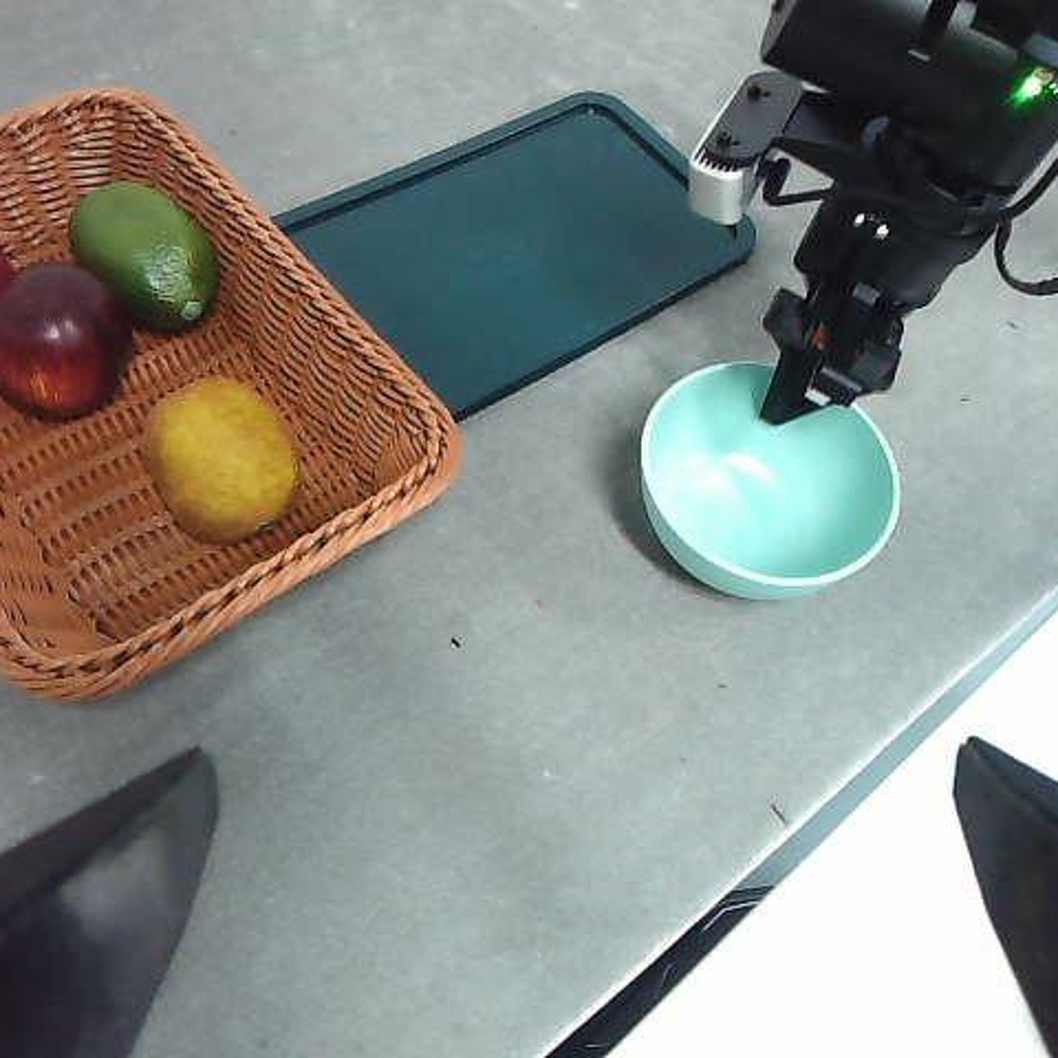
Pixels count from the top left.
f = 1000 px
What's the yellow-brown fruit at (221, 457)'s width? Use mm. 58 mm
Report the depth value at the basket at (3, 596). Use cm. 37.0 cm
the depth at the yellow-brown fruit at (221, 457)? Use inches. 16.2 in
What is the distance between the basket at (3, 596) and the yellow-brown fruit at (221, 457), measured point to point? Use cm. 9.4 cm
